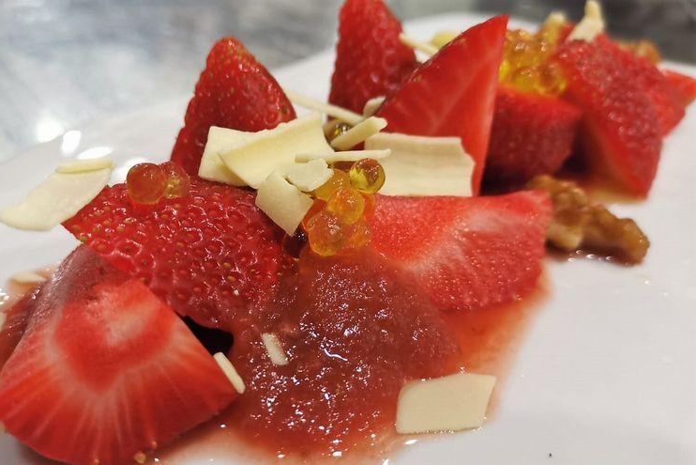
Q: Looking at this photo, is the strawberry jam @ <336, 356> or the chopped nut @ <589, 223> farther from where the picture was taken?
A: The chopped nut.
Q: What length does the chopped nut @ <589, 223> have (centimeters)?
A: Around 2.4 centimetres.
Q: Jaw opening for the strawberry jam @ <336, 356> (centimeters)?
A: Around 3.2 centimetres.
